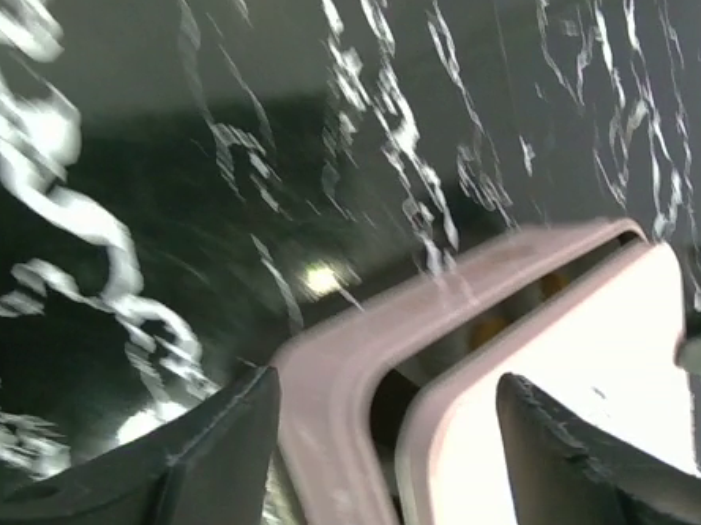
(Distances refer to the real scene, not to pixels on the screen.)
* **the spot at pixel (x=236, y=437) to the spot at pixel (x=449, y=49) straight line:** 23 cm.
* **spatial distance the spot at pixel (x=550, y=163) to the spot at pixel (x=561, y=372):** 15 cm.
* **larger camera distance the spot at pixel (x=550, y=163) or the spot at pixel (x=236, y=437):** The spot at pixel (x=550, y=163).
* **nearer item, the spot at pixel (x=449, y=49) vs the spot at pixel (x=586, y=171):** The spot at pixel (x=449, y=49).
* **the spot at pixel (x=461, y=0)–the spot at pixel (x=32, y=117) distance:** 20 cm.
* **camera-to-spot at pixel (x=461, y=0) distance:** 29 cm.
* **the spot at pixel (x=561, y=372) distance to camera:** 21 cm.
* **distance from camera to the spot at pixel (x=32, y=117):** 19 cm.
